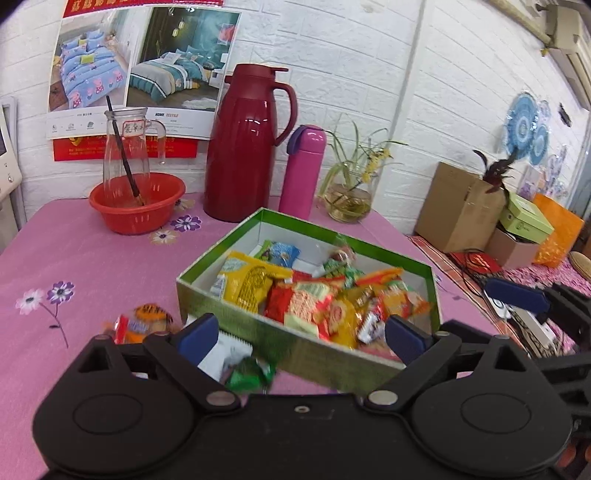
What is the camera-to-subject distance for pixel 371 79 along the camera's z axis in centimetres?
55.1

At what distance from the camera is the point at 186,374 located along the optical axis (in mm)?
67

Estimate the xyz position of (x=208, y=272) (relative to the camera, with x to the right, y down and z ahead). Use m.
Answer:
(-0.111, 0.023, 0.312)

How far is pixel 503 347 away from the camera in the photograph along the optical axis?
75 mm

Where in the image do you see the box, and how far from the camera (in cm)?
(236, 317), 24.3 cm

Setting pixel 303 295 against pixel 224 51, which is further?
pixel 224 51

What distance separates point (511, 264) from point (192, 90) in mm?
1102

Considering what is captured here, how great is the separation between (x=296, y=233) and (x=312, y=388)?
236mm

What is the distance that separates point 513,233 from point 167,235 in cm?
104.6

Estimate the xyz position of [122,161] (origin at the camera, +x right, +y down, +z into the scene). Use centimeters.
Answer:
(-30.1, -15.3, 36.9)

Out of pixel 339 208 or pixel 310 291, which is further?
pixel 339 208

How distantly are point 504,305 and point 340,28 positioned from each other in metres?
0.778

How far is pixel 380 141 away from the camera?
2.151ft

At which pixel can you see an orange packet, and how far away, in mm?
(147, 317), 228 mm

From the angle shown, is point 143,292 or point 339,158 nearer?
point 143,292

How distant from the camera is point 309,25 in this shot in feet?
1.442

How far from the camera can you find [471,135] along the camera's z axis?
726 mm

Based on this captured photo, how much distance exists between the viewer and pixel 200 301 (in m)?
0.251

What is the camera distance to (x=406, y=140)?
676mm
